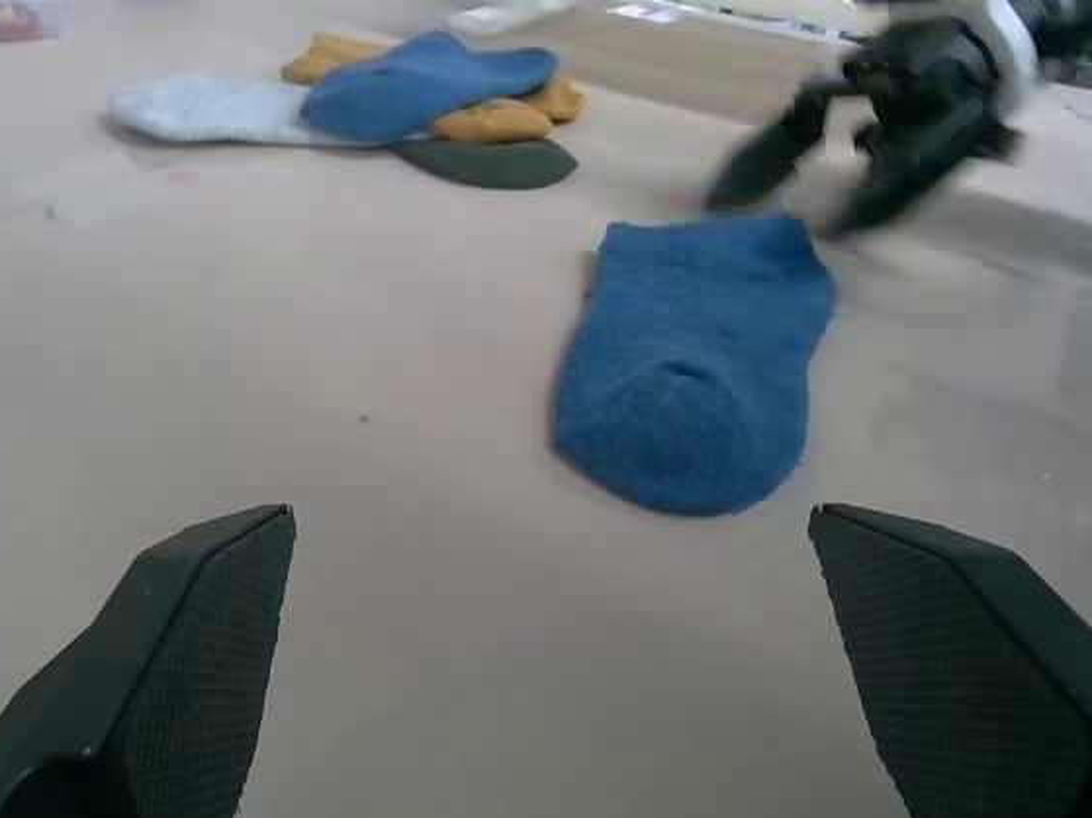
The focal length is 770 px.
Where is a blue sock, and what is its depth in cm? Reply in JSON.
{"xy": [683, 380], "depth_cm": 20.3}
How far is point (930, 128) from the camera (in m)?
0.292
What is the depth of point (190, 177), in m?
0.325
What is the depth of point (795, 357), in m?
0.247
